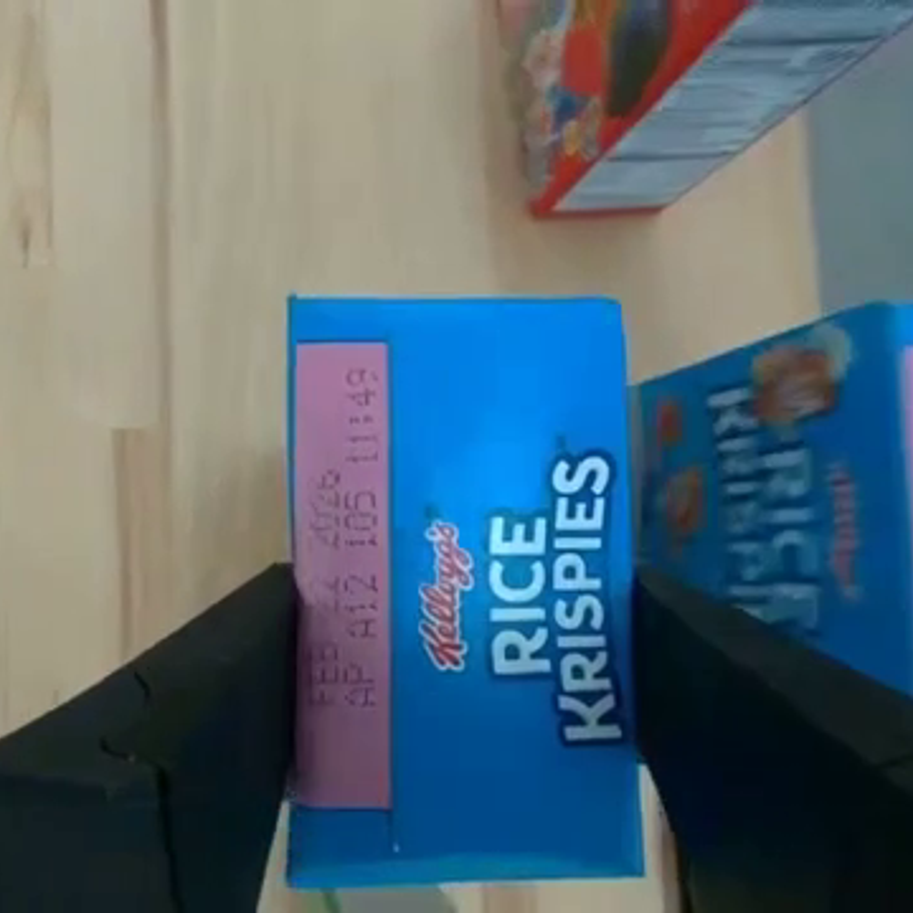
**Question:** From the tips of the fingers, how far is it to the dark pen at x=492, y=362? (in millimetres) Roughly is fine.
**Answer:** No dark pen in view, so I can't say.

**Question:** Fingertips to the blue cereal box at x=460, y=589, what's the distance? (in millimetres) Roughly is fine.
**Answer:** ~14 millimeters

